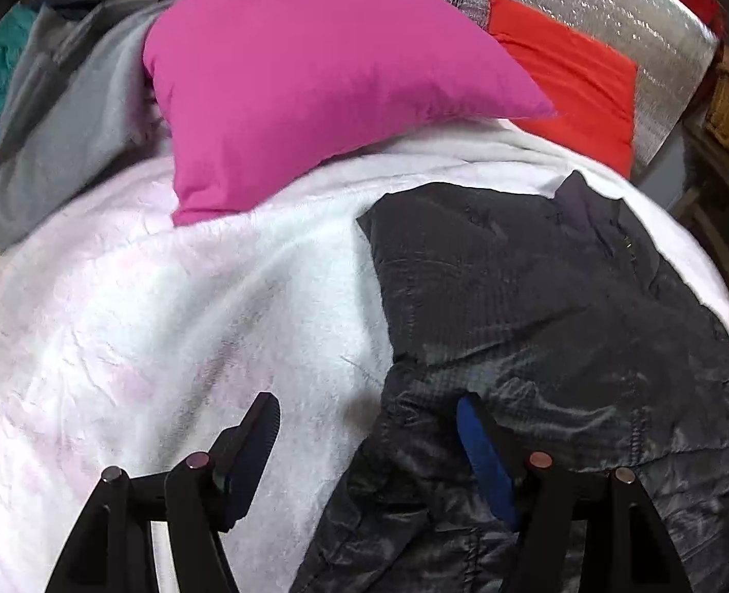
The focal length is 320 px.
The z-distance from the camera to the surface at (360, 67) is 7.1 in.
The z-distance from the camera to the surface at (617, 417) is 4.2 in.
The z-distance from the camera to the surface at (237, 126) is 7.0 in.
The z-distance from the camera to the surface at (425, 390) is 4.6 in.
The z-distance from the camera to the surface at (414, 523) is 4.0 in.
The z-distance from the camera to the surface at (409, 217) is 7.6 in.
